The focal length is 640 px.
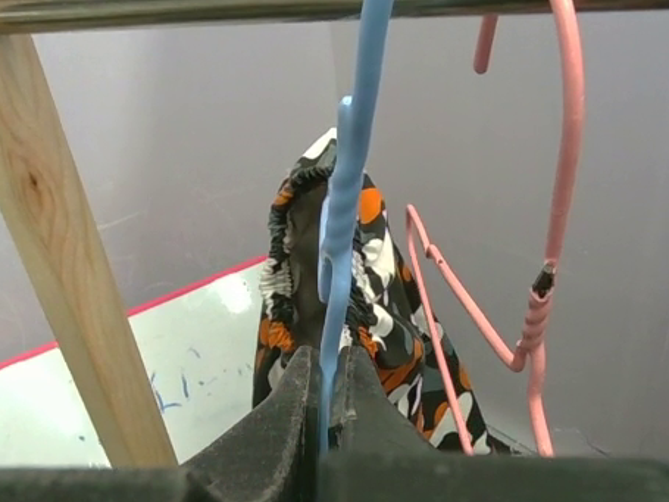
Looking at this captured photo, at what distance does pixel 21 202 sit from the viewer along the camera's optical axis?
18.7cm

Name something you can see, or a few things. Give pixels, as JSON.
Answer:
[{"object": "blue hanger", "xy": [358, 105]}, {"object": "shorts", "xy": [374, 293]}, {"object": "pink hanger", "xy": [565, 147]}]

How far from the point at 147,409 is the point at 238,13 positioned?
15.6 cm

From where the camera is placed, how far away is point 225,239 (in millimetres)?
722

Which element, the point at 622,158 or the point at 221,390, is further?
the point at 221,390

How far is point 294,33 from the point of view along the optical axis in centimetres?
70.2

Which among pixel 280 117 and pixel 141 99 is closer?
pixel 141 99

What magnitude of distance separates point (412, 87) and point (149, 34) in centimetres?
26.3

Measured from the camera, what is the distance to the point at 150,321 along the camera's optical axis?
611 millimetres

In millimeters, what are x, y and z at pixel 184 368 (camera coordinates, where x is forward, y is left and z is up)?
(606, 141, -112)

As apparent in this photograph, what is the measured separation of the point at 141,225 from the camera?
65.4 cm

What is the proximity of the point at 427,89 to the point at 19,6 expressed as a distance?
0.535m

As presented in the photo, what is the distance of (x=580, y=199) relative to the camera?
1.888ft

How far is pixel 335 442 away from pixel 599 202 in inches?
21.09

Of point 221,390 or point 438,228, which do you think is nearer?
point 221,390

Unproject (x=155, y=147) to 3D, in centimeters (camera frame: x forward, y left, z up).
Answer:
(64.0, 17.5, 10.0)

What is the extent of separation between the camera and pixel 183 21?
15.4 cm

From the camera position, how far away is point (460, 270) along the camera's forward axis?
727mm
